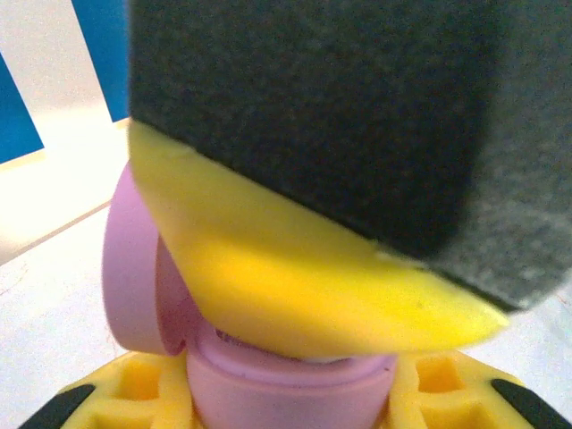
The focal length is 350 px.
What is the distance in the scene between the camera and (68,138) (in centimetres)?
57.0

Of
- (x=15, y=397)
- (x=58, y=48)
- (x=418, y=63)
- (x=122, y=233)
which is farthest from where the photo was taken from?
(x=58, y=48)

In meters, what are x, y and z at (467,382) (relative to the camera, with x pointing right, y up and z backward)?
(0.032, -0.030, -0.061)

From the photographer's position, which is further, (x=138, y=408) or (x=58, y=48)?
(x=58, y=48)

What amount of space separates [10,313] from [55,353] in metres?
0.108

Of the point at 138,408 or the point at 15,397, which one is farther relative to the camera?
the point at 15,397

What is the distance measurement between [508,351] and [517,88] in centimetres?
39.1

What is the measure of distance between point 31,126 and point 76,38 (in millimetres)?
157

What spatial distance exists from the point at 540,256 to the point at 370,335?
0.018 meters

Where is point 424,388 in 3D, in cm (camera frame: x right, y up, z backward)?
(2.7, -3.4, -6.9)

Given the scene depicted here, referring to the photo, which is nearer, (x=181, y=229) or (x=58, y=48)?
(x=181, y=229)

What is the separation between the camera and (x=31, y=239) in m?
0.552

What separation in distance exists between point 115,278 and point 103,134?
26.22 inches

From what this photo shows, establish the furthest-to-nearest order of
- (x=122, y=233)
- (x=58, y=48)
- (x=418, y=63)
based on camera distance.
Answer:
(x=58, y=48)
(x=122, y=233)
(x=418, y=63)

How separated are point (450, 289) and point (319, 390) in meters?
0.028

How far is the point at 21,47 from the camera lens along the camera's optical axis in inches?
19.31

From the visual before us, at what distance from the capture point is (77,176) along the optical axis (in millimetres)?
596

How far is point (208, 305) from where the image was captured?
4.6 cm

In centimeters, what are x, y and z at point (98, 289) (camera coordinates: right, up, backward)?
(-24.1, -9.6, -44.8)

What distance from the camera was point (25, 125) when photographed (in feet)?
1.683

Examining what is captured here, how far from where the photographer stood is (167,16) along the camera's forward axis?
0.029 m

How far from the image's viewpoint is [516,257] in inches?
1.16

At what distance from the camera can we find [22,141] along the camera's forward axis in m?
0.514
